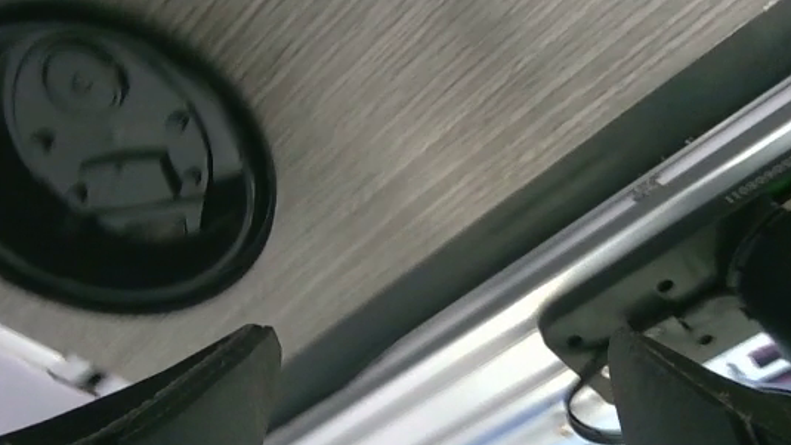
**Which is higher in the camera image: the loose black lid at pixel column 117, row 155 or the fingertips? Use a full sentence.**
The loose black lid at pixel column 117, row 155 is higher in the camera image.

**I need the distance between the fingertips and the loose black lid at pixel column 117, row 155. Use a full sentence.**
The distance from the fingertips to the loose black lid at pixel column 117, row 155 is 108 mm.

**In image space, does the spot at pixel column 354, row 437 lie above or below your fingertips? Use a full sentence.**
The spot at pixel column 354, row 437 appears below the fingertips in the picture.

